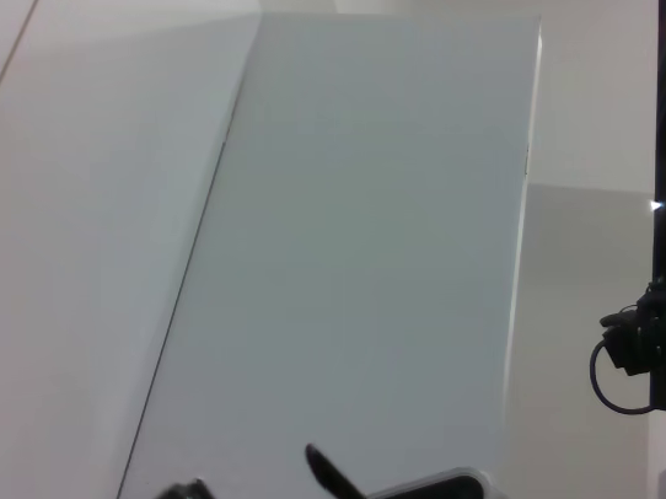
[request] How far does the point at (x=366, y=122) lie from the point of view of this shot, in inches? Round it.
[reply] 39 inches.
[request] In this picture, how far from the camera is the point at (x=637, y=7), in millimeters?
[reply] 2360 millimeters.
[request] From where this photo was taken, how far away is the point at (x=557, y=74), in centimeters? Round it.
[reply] 229 centimeters.
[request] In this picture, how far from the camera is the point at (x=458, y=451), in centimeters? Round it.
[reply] 79 centimeters.
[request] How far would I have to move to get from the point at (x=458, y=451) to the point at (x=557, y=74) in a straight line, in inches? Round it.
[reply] 69 inches.
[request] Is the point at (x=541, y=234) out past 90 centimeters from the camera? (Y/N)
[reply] Y.
